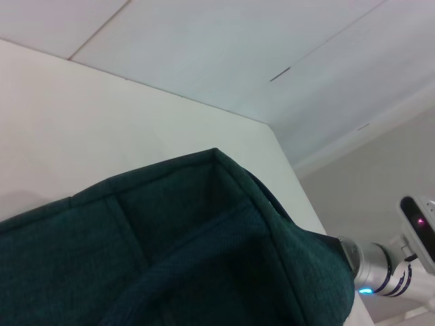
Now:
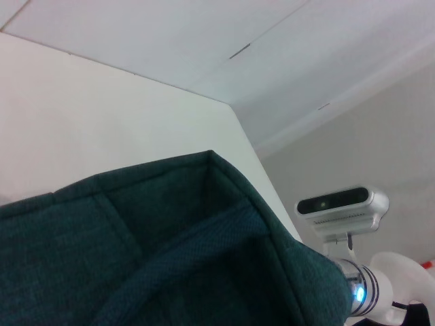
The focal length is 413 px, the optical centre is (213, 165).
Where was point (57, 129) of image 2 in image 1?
[115, 146]
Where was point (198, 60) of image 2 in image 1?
[239, 83]
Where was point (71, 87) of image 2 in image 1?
[126, 109]
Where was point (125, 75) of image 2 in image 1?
[173, 98]
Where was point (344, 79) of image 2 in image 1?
[384, 99]
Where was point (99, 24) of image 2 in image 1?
[153, 52]
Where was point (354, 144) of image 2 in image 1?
[395, 164]
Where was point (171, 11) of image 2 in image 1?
[217, 39]
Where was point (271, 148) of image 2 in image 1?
[309, 167]
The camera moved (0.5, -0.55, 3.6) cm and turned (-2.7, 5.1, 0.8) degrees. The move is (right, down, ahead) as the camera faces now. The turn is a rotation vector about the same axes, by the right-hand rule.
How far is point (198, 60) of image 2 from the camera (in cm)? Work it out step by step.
In image 1: (239, 83)
Lens distortion: small
With the camera's turn undone = (239, 83) rotated by (2.7, -5.1, -0.8) degrees = (201, 63)
Shift in x = 201 - 198 = 3 px, too small to triangulate
Estimated depth ≈ 67.9 cm
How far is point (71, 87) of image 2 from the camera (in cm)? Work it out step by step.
In image 1: (126, 109)
Lens distortion: small
With the camera's turn undone = (126, 109) rotated by (2.7, -5.1, -0.8) degrees = (85, 89)
Shift in x = 85 - 71 = 14 px
Pixels from centre = 85 - 213 = -128 px
Depth = (focal length · move right - pixels from centre · move ahead) / shift = (413 · 0.5 - (-128) · 3.6) / 14 = (206.5 - (-460.8)) / 14 = 667.3 / 14 = 47.7 cm
